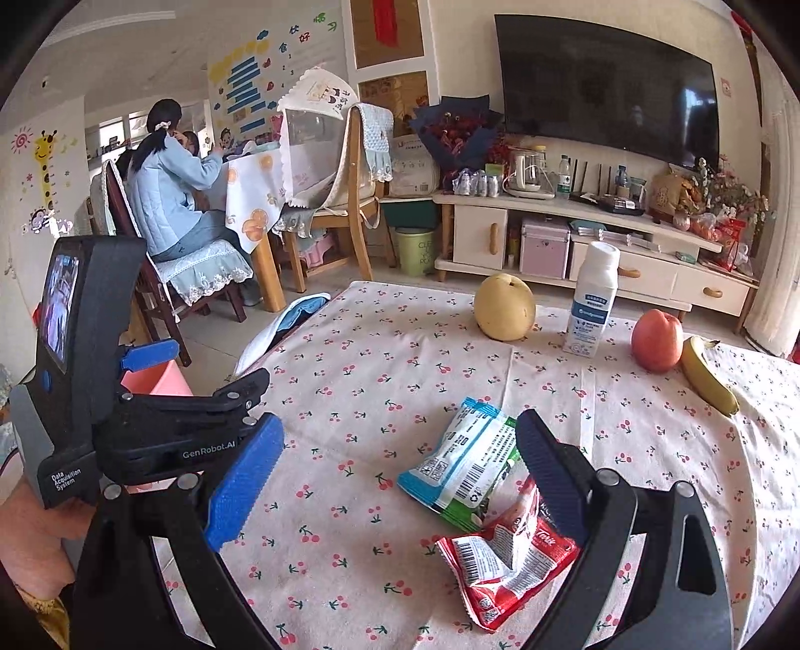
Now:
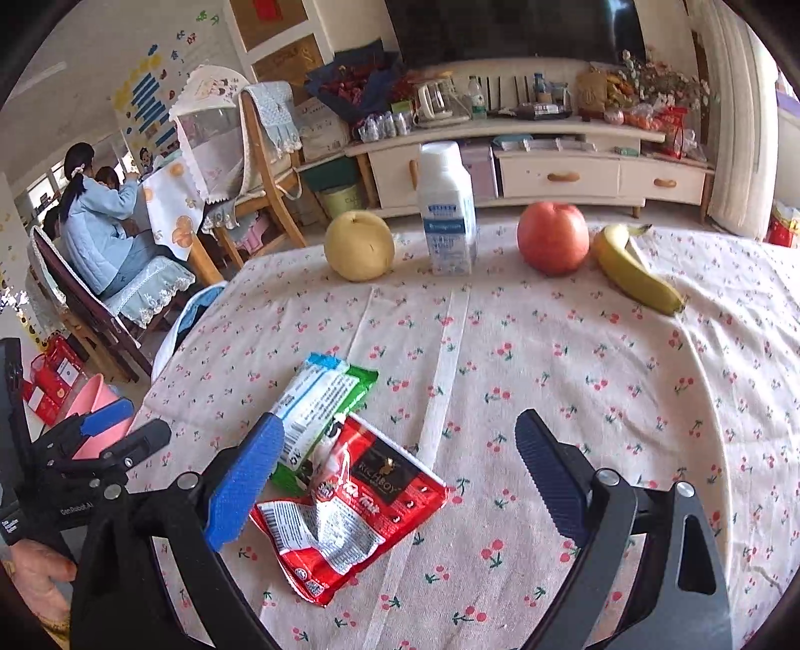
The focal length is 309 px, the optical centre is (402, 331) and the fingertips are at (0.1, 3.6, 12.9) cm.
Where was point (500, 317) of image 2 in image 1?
[619, 398]
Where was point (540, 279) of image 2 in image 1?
[643, 372]
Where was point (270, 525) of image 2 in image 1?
[466, 558]
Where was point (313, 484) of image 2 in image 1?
[504, 520]
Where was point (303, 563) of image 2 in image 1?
[489, 592]
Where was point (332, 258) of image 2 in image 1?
[482, 312]
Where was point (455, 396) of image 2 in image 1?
[595, 456]
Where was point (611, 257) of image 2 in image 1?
[693, 363]
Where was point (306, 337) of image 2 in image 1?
[451, 380]
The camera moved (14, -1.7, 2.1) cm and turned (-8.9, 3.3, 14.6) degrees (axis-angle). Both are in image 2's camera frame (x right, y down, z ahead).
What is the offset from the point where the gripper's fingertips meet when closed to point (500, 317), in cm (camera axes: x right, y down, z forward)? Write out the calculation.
In image 1: (619, 398)
Lens distortion: too large to triangulate
Depth by eye ~ 26.5 cm
Right of the camera ~ 8.7 cm
Down from the camera ~ -1.3 cm
Offset = (right, down, depth) - fingertips = (8.7, -1.3, 26.5) - (0.1, 3.6, 12.9) = (8.6, -4.9, 13.6) cm
Would the fingertips close on that exact spot? no
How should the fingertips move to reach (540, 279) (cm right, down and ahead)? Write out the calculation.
In image 1: (643, 372)
Lens distortion: too large to triangulate
Depth by eye ~ 28.6 cm
Right of the camera ~ 13.9 cm
Down from the camera ~ -5.2 cm
Offset = (right, down, depth) - fingertips = (13.9, -5.2, 28.6) - (0.1, 3.6, 12.9) = (13.8, -8.8, 15.7) cm
Would the fingertips close on that exact spot? no
